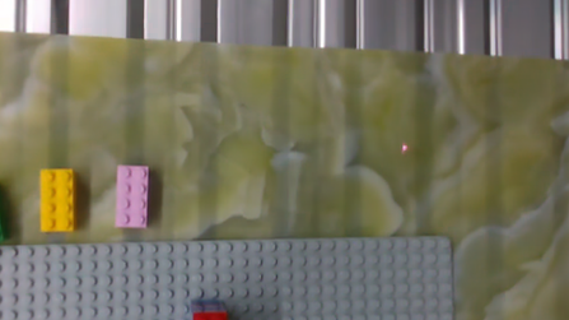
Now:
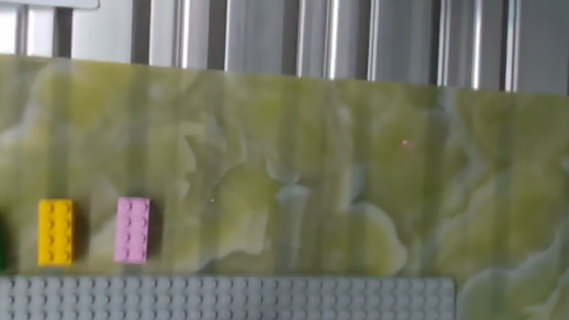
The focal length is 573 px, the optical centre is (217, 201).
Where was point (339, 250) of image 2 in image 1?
[335, 213]
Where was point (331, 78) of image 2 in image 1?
[321, 47]
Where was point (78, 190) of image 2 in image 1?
[78, 161]
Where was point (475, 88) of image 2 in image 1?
[461, 53]
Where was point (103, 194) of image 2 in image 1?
[103, 164]
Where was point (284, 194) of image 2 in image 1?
[279, 160]
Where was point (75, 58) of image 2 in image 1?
[73, 34]
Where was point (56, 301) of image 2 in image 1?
[59, 268]
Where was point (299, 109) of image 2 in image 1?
[291, 77]
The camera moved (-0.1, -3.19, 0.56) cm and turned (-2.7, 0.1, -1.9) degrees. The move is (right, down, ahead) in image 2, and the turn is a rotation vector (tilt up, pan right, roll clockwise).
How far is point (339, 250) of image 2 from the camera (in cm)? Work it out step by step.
Match in image 1: (335, 213)
Lens distortion: small
With the camera's turn undone = (335, 213) rotated by (2.7, -0.1, 1.9) degrees = (334, 190)
Parallax in y = 190 − 250 = -60 px
Pixels from centre = 190 − 201 = -11 px
Depth = (focal length × move down − pixels from centre × move ahead) / parallax = (573 × (-3.19) − (-11) × 0.56) / (-60) = (-1827.87 − (-6.16)) / (-60) = -1821.71 / (-60) = 30.4 cm
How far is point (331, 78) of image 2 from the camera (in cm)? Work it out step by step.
Match in image 1: (321, 47)
Lens distortion: small
With the camera's turn undone = (321, 47) rotated by (2.7, -0.1, 1.9) degrees = (327, 21)
Parallax in y = 21 − 78 = -57 px
Pixels from centre = 21 − 201 = -180 px
Depth = (focal length × move down − pixels from centre × move ahead) / parallax = (573 × (-3.19) − (-180) × 0.56) / (-57) = (-1827.87 − (-100.8)) / (-57) = -1727.07 / (-57) = 30.3 cm
